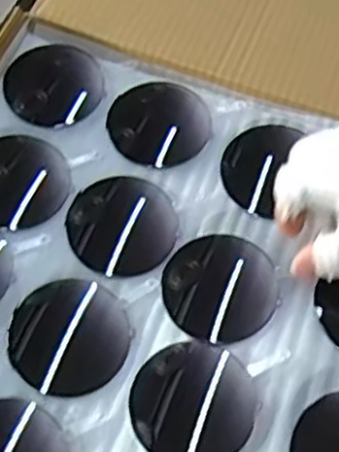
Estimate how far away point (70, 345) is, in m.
0.395
